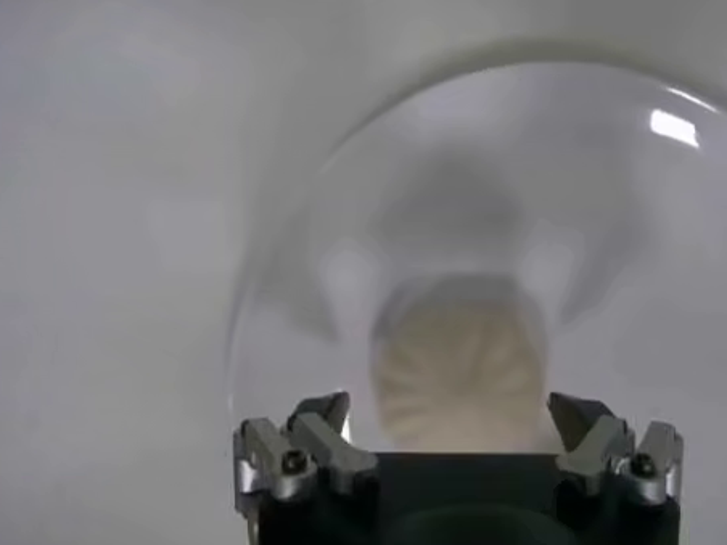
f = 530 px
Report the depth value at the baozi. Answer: 0.260m
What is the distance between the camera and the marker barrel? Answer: not found
